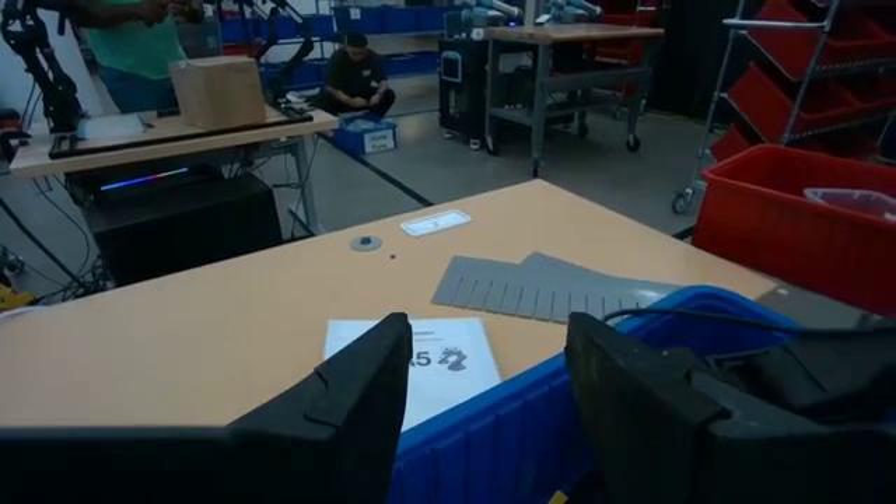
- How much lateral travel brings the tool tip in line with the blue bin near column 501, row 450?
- Right 1.4 in
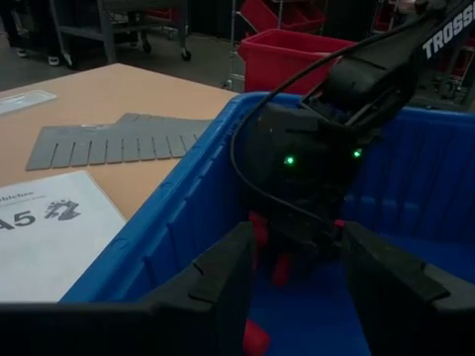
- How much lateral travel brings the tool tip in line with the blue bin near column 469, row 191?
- Right 9.1 in
